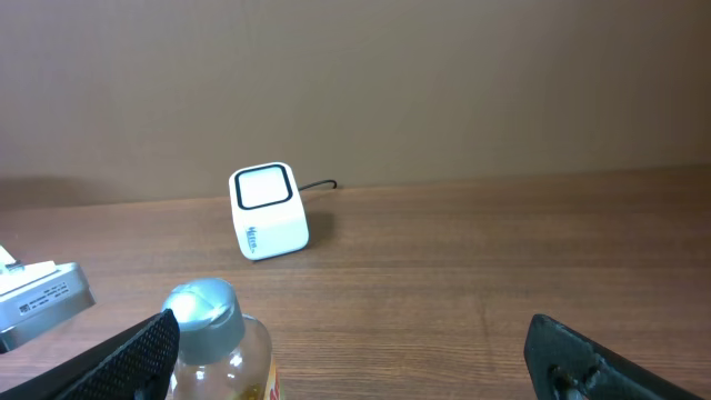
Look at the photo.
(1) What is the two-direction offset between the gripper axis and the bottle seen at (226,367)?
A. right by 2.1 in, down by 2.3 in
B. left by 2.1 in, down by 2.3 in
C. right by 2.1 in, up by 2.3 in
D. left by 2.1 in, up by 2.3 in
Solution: B.
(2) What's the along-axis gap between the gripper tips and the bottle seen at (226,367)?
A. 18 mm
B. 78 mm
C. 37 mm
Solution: C.
